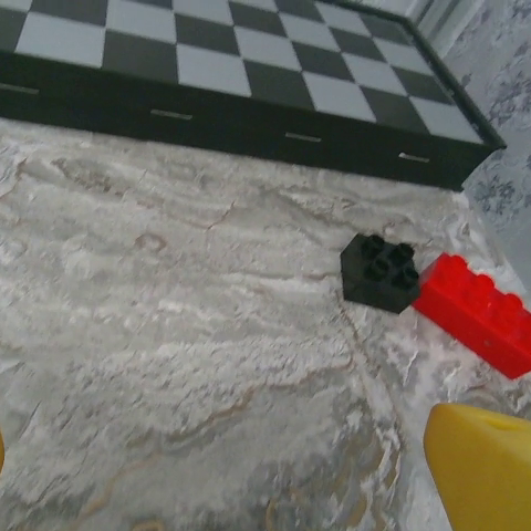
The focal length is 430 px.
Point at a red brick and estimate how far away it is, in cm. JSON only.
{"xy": [485, 313], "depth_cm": 21.4}
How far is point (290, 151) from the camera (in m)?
0.26
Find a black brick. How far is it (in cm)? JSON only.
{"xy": [383, 273], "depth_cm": 20.8}
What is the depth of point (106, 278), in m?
0.19
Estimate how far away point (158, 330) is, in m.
0.18
